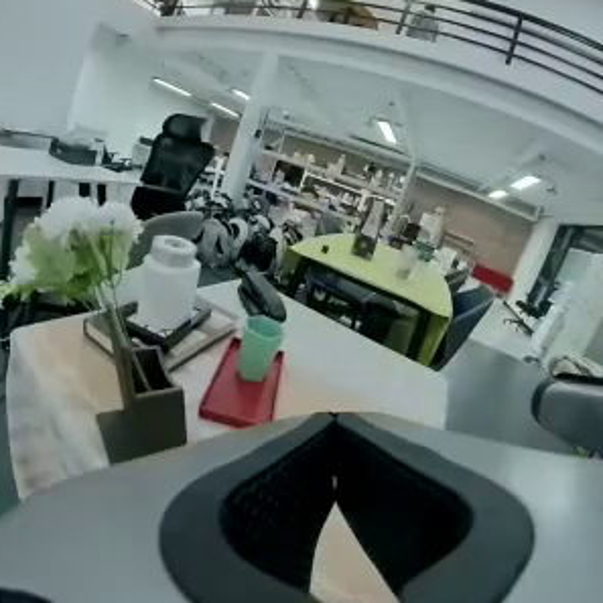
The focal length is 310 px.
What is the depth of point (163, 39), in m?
3.53
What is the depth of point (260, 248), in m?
2.69
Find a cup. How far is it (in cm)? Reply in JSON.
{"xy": [260, 338], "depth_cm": 44.3}
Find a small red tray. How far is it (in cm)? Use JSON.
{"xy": [238, 403], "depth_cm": 41.3}
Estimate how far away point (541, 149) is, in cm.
336.6
